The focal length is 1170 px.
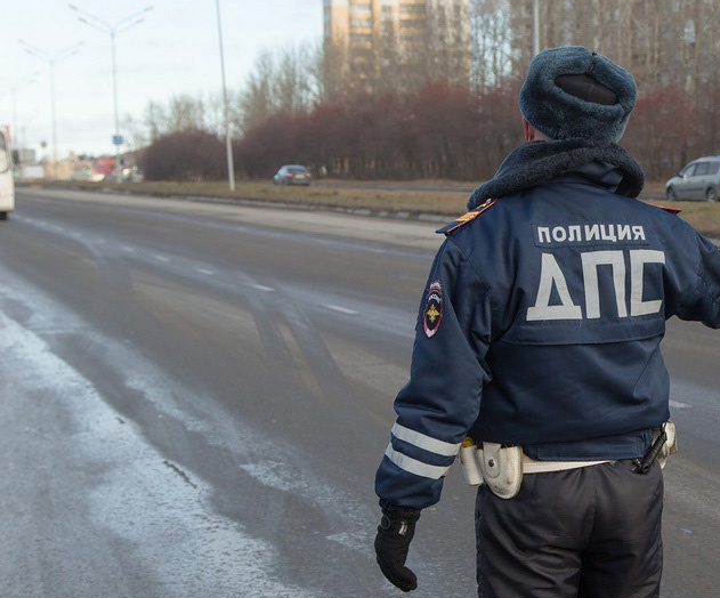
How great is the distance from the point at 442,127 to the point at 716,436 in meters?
59.1

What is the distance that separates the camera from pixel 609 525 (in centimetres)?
250

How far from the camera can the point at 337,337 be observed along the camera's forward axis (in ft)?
38.3

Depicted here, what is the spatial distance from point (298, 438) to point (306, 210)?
3208 centimetres

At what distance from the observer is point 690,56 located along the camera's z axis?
6446cm

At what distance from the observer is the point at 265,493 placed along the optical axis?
609 cm

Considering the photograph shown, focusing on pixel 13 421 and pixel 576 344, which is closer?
pixel 576 344

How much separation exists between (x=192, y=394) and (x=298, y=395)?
82 centimetres

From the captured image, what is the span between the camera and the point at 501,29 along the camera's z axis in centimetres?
7281

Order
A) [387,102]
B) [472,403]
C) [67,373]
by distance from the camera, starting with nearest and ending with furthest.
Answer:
[472,403] < [67,373] < [387,102]

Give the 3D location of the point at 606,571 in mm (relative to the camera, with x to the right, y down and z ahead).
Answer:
(544, 601, 2565)

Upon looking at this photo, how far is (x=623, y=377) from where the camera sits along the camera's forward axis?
8.32 feet

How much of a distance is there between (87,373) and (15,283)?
8.39m

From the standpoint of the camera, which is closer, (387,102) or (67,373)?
(67,373)

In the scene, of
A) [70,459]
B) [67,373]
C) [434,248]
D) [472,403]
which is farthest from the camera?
[434,248]

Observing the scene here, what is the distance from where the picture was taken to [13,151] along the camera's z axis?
3548cm

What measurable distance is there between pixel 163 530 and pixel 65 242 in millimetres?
21339

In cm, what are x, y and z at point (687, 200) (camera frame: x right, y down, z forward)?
(1015, -306, 3603)

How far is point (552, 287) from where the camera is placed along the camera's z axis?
8.09ft

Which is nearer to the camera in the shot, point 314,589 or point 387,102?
point 314,589

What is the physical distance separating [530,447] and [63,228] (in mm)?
29844

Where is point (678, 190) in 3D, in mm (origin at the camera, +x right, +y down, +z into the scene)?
(10079, -3452, 36822)

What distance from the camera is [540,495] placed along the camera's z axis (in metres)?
2.47
